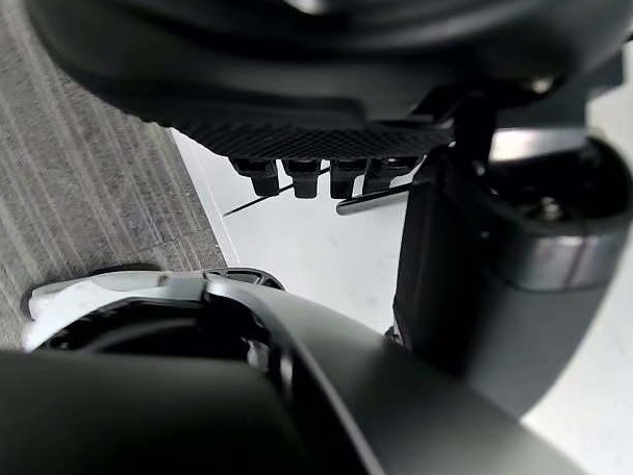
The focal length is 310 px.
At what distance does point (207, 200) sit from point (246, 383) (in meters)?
0.570

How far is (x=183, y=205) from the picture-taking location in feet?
1.967

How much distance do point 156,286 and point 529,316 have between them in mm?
85

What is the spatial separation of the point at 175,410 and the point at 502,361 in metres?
0.052

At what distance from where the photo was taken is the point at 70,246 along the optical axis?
1.696 feet

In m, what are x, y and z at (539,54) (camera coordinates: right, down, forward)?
(0.032, -0.026, 0.044)

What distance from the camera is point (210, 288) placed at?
0.094m

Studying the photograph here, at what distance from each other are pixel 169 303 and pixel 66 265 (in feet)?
1.838

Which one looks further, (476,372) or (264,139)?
(264,139)

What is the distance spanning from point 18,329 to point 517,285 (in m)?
0.660

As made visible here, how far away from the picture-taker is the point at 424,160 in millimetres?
61

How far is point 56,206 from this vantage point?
1.673 feet

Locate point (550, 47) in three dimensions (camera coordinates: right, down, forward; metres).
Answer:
(0.033, -0.027, 0.043)

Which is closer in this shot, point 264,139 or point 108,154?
point 264,139

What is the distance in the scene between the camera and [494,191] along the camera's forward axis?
0.049 metres

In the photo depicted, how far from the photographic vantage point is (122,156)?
1.814ft

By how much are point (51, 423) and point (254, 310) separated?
48mm

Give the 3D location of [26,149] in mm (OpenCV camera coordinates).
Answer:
(-437, -132, 492)

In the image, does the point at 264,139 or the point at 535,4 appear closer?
the point at 535,4

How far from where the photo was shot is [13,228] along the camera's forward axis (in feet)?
1.583

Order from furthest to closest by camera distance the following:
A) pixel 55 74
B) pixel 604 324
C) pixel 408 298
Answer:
pixel 55 74
pixel 604 324
pixel 408 298

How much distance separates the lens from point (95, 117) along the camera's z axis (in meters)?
0.535

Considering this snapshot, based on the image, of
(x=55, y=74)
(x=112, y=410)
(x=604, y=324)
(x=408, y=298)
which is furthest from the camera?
(x=55, y=74)
